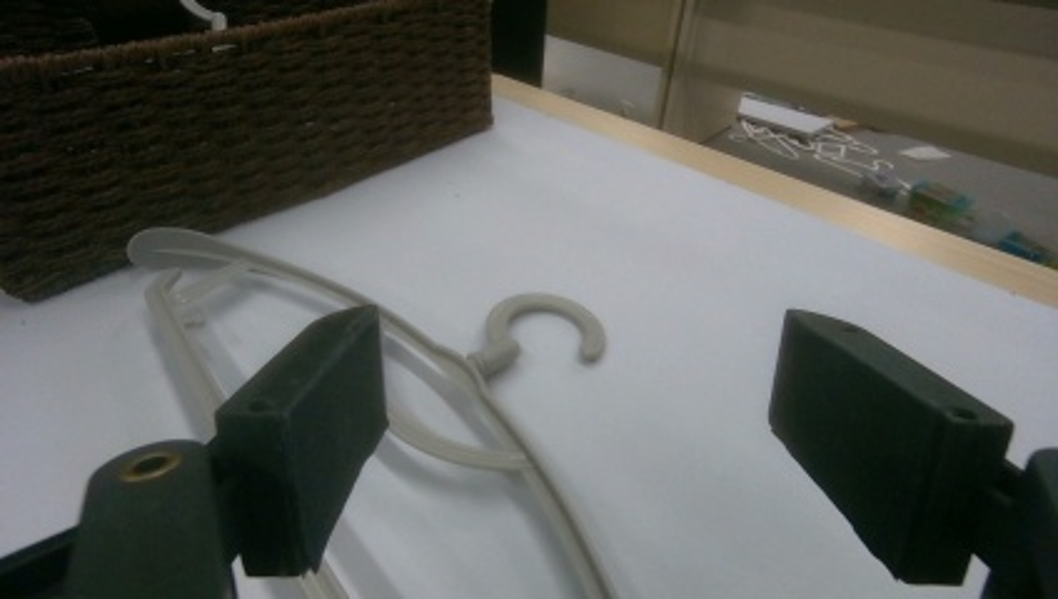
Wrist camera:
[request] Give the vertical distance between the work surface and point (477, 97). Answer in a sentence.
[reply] Its height is 1.3 in.
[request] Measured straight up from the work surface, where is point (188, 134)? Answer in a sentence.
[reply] It's 2.8 in up.
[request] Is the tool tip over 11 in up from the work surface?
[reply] No
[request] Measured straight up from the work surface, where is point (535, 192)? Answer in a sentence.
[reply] Its height is 0.0 in.
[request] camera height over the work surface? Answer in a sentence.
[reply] It's 8.3 in up.
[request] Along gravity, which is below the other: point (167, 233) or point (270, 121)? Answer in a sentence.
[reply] It's point (167, 233).
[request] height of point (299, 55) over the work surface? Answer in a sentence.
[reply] It's 3.9 in up.
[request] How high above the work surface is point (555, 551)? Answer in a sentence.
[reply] It's 0.0 in up.
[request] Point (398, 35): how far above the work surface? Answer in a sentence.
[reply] It's 3.9 in up.
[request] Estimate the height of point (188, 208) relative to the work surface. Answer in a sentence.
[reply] Its height is 1.0 in.
